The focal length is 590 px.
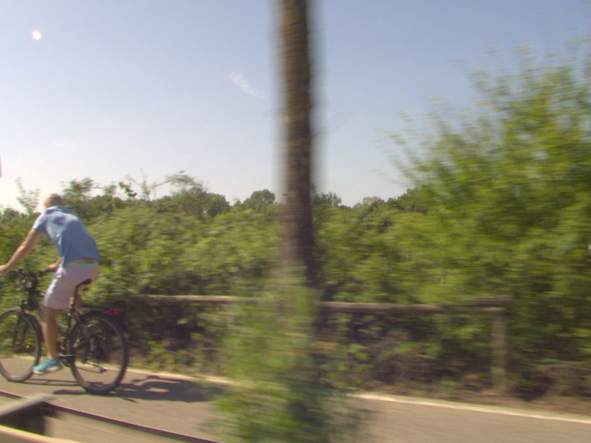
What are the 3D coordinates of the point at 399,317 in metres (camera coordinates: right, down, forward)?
(0.94, 0.85, 5.46)

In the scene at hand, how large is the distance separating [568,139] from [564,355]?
5.54 feet

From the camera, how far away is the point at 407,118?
5.85 metres

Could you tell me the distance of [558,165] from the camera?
15.9 feet

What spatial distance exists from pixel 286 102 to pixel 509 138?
3.27 meters

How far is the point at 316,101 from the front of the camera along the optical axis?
2440 millimetres

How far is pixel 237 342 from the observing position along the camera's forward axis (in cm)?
571

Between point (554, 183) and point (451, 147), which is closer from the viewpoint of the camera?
point (554, 183)

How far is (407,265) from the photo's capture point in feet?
19.8

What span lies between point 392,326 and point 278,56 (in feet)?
14.5

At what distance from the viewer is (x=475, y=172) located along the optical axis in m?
5.46

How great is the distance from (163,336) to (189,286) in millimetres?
632

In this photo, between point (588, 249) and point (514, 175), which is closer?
point (588, 249)

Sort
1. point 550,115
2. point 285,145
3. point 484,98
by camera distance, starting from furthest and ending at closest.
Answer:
point 484,98 → point 550,115 → point 285,145

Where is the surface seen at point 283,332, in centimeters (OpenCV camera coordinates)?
(-12, 100, 547)

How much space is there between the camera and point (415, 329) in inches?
220

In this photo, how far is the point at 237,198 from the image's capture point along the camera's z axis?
314 inches

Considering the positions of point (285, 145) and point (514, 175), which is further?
point (514, 175)

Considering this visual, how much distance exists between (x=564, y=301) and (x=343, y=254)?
2.48m

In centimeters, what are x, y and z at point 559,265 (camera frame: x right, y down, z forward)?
(214, 35, 499)

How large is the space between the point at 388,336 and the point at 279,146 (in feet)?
12.0

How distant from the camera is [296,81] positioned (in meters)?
2.43

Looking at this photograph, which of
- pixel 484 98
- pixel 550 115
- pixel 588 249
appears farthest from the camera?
pixel 484 98
